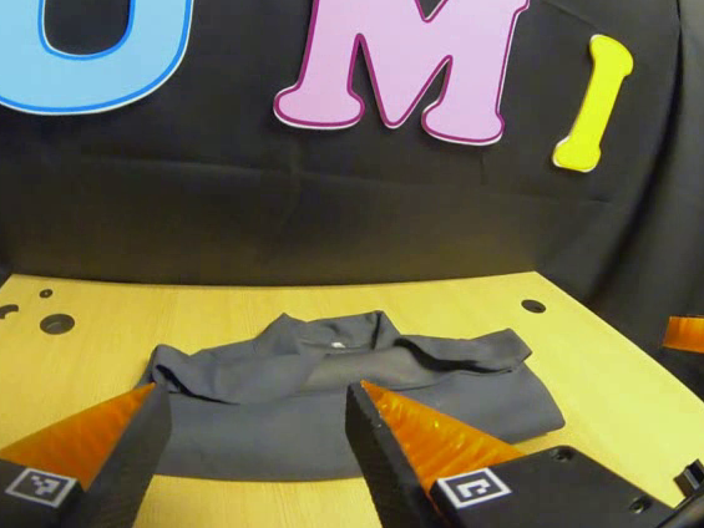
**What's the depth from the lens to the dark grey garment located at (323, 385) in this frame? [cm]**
46

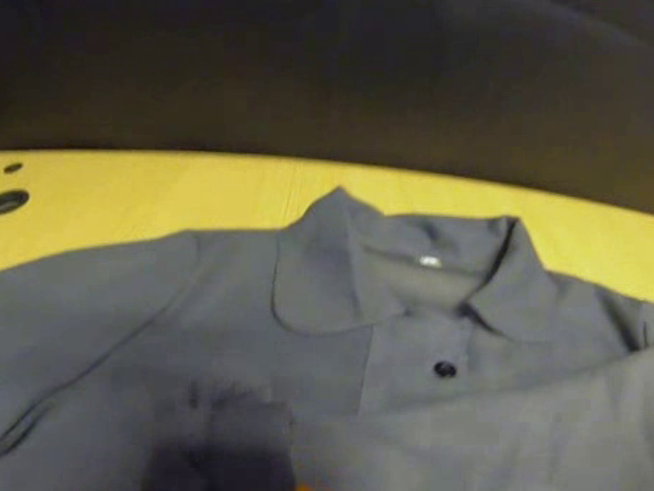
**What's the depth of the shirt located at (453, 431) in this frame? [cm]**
22

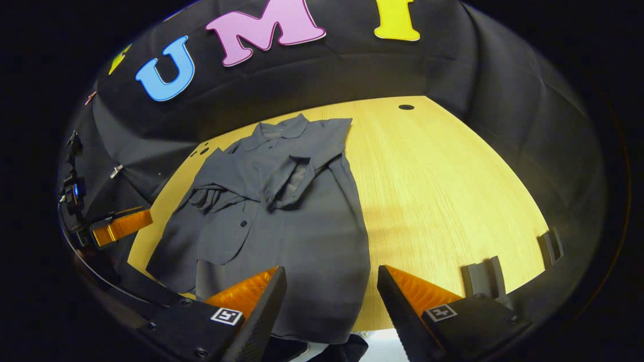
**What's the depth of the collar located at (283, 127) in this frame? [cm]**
61

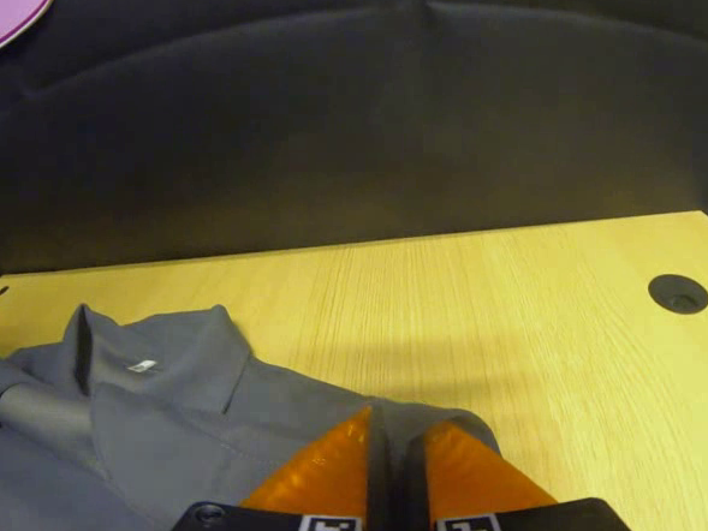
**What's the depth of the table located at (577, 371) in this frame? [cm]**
19

